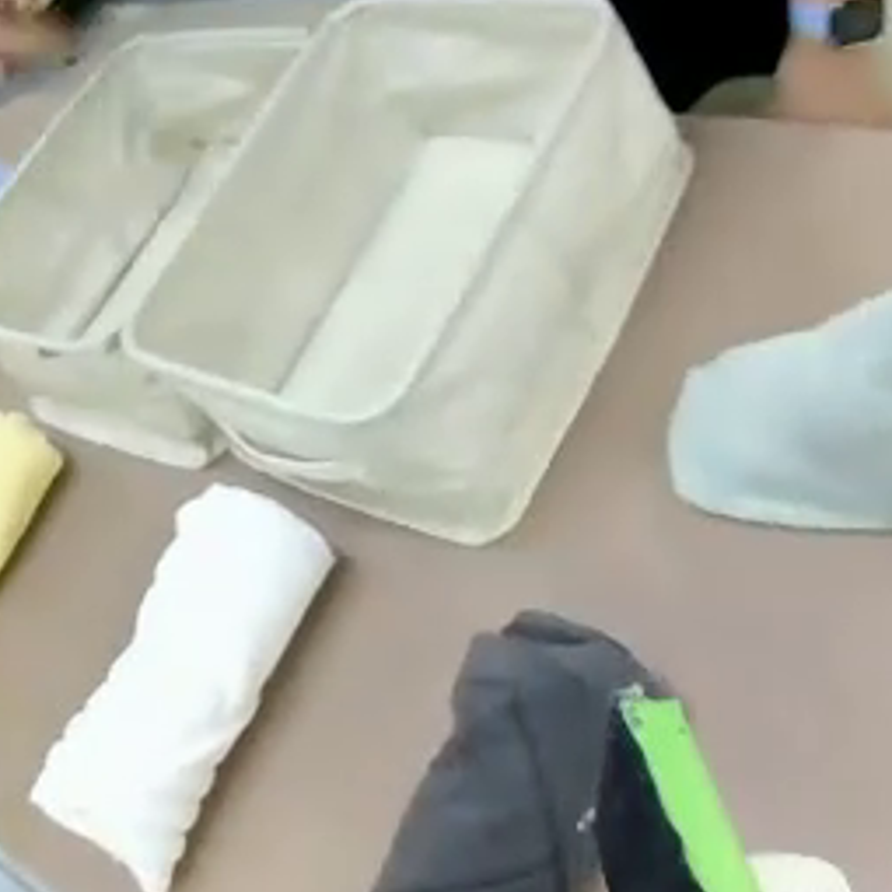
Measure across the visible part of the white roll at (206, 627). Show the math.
Real size ≈ 20.7 cm
Edge pixels: (98, 844), (270, 500)
Size in the image = √((270 − 98)² + (844 − 500)²) = 385 px
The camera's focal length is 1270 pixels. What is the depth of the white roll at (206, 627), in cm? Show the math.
Distance = focal length × real size / size in the image = 1270 × 20.7 / 385 = 68.3 cm
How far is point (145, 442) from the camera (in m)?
0.86
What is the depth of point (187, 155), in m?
1.02
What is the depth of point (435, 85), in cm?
81.1
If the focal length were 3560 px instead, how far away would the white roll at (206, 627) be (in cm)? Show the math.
Distance = focal length × real size / size in the image = 3560 × 20.7 / 385 = 191.4 cm
